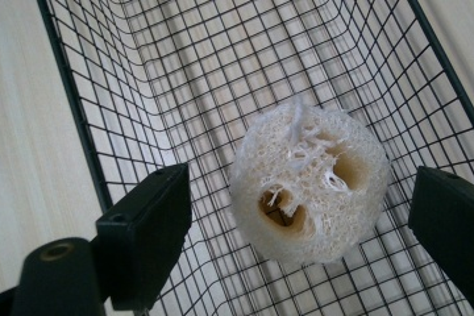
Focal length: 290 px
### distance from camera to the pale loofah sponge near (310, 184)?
I'd estimate 10.6 centimetres.

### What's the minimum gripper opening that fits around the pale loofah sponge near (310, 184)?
That'd be about 5.9 centimetres.

